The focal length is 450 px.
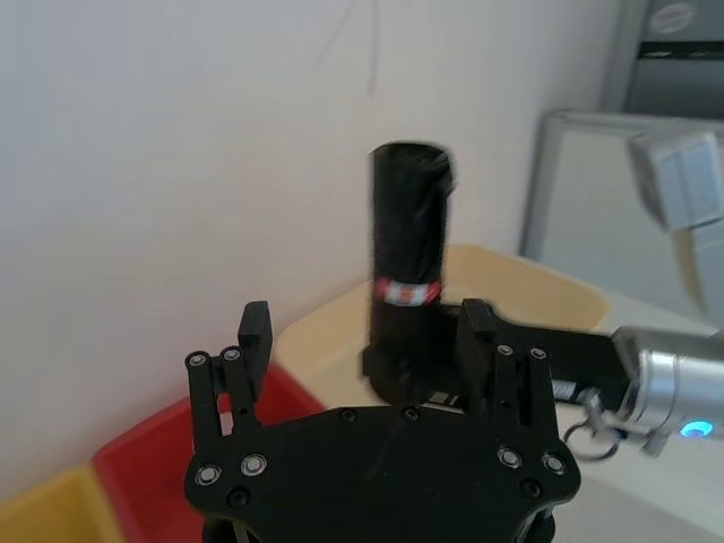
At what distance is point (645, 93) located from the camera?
104.2 cm

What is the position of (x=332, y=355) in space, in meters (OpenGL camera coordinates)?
(-0.036, -0.104, -0.565)

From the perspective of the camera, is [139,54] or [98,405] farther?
[98,405]

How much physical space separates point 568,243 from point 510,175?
0.228m

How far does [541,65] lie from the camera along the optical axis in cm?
79.5

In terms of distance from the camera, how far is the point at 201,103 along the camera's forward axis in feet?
1.270

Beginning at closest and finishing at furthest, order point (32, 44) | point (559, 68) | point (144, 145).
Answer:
1. point (32, 44)
2. point (144, 145)
3. point (559, 68)

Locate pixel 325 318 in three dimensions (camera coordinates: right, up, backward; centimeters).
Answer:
(-4.4, -5.5, -54.9)

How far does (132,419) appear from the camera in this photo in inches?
17.20

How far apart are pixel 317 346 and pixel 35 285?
0.295m

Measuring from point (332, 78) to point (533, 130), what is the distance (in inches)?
20.65

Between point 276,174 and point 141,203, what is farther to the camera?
point 276,174

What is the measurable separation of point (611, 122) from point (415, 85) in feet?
1.553

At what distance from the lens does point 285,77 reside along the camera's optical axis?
0.438 meters

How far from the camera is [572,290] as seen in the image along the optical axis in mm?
587

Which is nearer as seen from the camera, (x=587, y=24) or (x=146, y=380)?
(x=146, y=380)

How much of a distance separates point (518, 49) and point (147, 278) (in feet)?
2.201

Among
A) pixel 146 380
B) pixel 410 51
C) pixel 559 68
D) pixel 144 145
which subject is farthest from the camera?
pixel 559 68

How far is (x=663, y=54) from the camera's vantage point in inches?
39.38

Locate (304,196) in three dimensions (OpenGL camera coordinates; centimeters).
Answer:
(-6.3, 8.7, -50.4)

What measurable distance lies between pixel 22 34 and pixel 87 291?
0.189 meters

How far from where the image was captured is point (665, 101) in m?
1.026

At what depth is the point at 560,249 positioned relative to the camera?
96.3 cm
